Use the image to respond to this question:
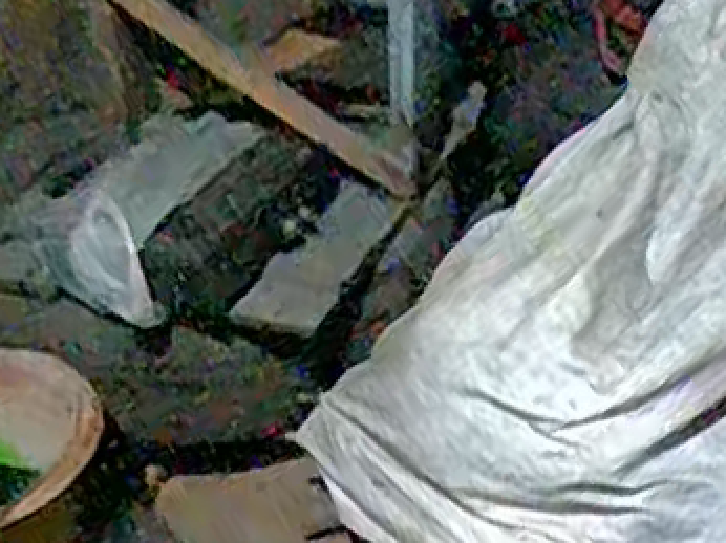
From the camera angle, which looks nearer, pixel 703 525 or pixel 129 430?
pixel 703 525

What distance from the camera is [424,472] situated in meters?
0.961

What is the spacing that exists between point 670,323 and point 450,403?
17.9cm

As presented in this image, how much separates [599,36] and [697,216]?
0.229 metres

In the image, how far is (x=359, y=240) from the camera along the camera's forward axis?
1140mm

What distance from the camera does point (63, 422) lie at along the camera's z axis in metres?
1.093

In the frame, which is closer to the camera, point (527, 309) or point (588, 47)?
point (527, 309)

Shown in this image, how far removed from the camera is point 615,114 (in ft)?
3.309

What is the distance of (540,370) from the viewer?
2.912ft

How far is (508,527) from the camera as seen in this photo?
92.8cm

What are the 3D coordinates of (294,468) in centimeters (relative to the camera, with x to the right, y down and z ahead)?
(-6.6, 19.1, 117.3)

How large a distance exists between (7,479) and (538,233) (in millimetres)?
528

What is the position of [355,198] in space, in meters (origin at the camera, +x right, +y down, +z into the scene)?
(-0.006, -0.067, 1.134)

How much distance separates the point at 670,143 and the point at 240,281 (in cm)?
39.6

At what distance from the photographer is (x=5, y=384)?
3.537 feet

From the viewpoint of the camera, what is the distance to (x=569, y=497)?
2.958 ft

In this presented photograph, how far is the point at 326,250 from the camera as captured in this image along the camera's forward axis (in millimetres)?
1138

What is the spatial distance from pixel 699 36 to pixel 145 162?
475 mm

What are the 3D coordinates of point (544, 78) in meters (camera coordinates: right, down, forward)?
(0.170, -0.180, 1.143)

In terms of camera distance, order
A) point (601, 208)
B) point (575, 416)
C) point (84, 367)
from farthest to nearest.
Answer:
1. point (84, 367)
2. point (601, 208)
3. point (575, 416)

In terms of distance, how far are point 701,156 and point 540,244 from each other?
158 mm

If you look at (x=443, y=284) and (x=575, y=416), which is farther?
(x=443, y=284)

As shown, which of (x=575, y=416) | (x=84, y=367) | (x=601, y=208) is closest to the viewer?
(x=575, y=416)
